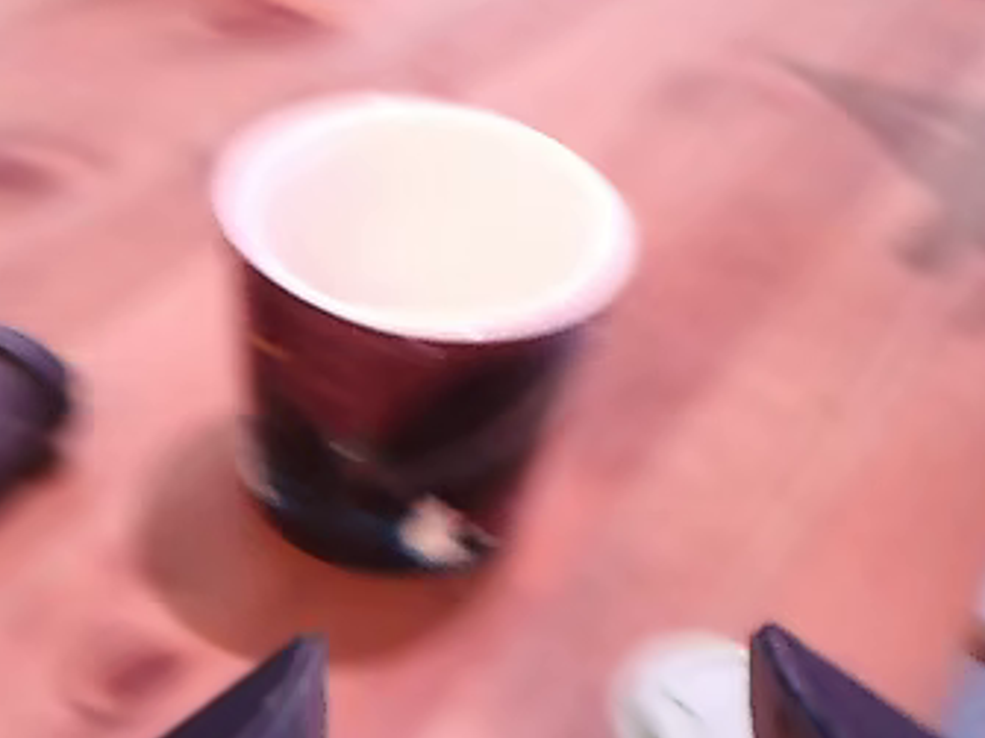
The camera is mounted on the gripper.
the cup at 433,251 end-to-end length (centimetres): 10.5
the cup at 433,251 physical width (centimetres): 6.6
